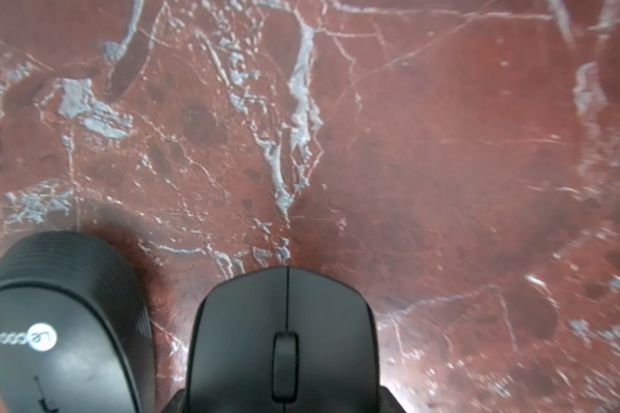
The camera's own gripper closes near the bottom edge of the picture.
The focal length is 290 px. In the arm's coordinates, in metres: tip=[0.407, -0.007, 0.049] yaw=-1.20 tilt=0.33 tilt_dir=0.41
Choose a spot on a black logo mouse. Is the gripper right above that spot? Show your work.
Black logo mouse: pixel (63, 350)
Where the gripper would land: (281, 399)
Error right in the image ≈ -0.077 m
Error up in the image ≈ 0.013 m
Image right, in the arm's axes = (cos(yaw), sin(yaw)) = (cos(-1.20), sin(-1.20)) = (0.362, -0.932)
Image up, in the arm's axes = (-sin(yaw), cos(yaw)) = (0.932, 0.362)
Move = error right * image right + error up * image up = -0.077 * (0.362, -0.932) + 0.013 * (0.932, 0.362) = (-0.016, 0.076) m
Target = tip + move = (0.407, -0.007) + (-0.016, 0.076) = (0.391, 0.069) m
Length of the move = sqrt((-0.016)^2 + 0.076^2) = 0.078 m
Lined up (within 0.02 m)? 0.078 >= 0.02, so no
